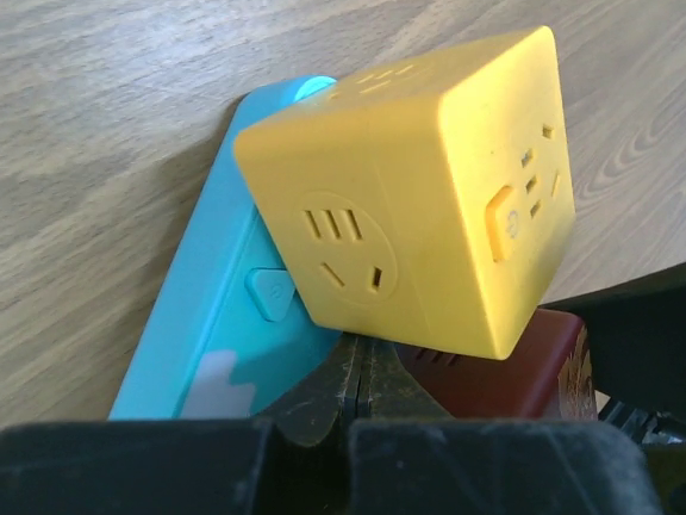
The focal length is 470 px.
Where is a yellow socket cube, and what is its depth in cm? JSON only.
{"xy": [411, 187], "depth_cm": 8.5}
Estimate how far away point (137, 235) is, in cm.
14.0
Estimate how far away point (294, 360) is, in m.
0.139
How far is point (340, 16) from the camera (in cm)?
16.5
